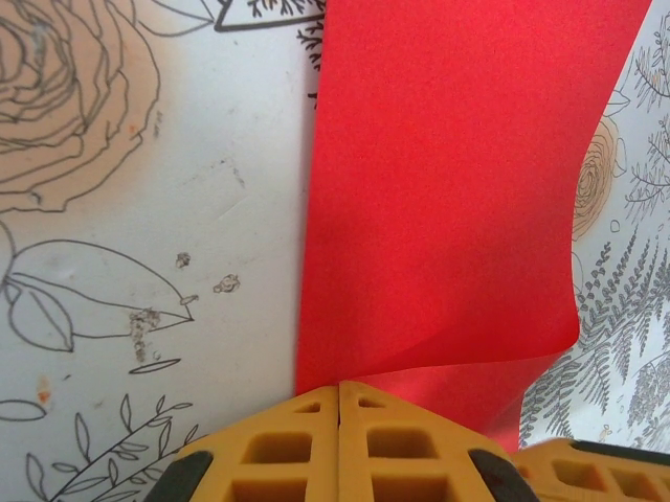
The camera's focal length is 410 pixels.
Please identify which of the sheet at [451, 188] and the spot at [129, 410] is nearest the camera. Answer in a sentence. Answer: Out of the sheet at [451, 188] and the spot at [129, 410], closest to the camera is the spot at [129, 410].
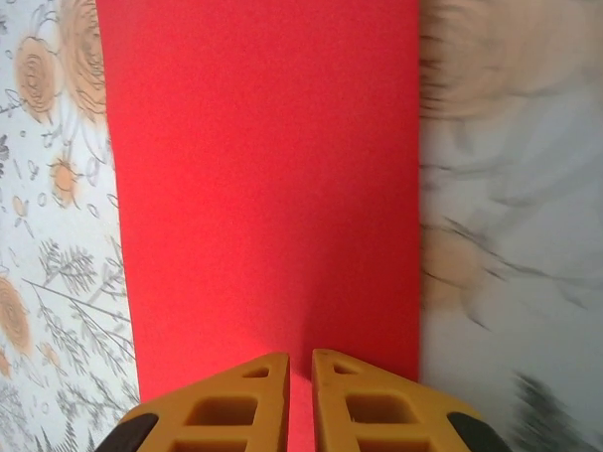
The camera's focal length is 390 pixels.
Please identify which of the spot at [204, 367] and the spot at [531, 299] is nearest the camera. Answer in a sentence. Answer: Out of the spot at [204, 367] and the spot at [531, 299], closest to the camera is the spot at [531, 299].
